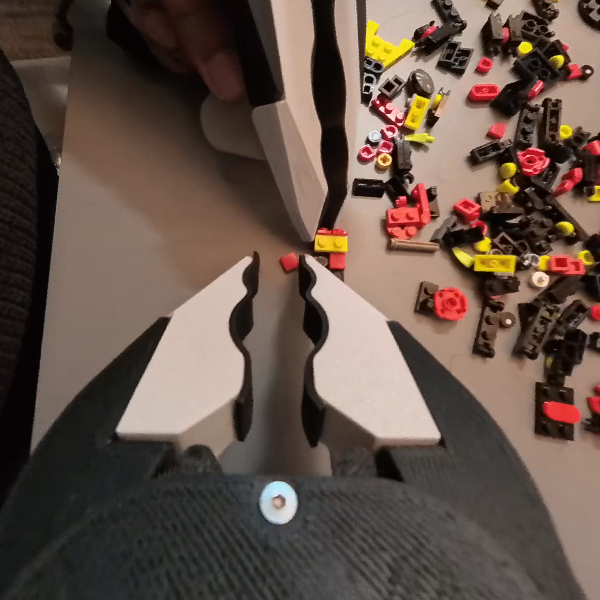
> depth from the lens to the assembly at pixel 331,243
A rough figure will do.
about 155mm
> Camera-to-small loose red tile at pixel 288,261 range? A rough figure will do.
about 157mm
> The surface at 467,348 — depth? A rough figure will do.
about 164mm
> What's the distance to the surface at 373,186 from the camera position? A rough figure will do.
about 167mm
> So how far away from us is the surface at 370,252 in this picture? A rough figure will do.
about 167mm
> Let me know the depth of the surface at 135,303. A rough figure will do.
about 152mm
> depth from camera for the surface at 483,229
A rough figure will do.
about 170mm
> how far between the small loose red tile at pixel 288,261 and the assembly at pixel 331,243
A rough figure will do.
about 23mm
